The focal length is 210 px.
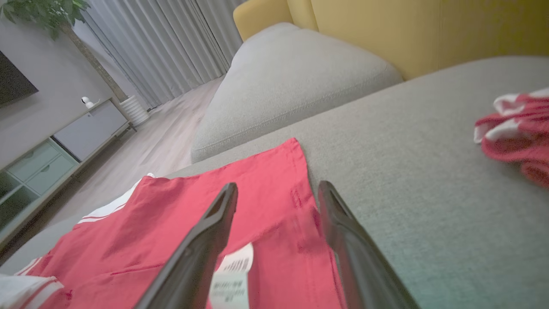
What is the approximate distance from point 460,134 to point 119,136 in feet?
11.178

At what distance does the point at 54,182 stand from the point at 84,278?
2163 millimetres

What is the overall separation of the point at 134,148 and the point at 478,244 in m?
2.535

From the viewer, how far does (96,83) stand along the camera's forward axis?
2641 millimetres

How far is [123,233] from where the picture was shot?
0.226 metres

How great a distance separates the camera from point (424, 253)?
125 millimetres

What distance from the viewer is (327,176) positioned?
201 millimetres

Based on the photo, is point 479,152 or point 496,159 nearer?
point 496,159

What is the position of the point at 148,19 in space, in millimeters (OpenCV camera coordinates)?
(-1710, -2051, 2774)

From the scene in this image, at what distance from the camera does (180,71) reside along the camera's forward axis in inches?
125.66

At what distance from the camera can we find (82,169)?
2.170 meters

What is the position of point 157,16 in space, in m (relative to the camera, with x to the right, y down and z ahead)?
(-1.583, -2.078, 2.760)

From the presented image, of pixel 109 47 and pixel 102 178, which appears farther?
pixel 109 47

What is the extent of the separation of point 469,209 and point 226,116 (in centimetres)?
51.4

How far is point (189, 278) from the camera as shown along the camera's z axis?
62mm

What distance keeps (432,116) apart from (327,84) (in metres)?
0.294

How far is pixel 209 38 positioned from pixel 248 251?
3.502 m

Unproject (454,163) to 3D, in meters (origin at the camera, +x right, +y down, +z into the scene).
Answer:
(0.140, -0.007, 0.161)

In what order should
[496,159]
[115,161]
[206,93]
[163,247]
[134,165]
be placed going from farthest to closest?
[206,93] → [115,161] → [134,165] → [163,247] → [496,159]

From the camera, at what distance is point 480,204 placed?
132 mm

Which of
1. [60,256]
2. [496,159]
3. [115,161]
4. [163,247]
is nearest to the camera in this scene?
[496,159]

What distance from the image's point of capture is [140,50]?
2.994 meters

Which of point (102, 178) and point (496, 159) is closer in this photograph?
point (496, 159)
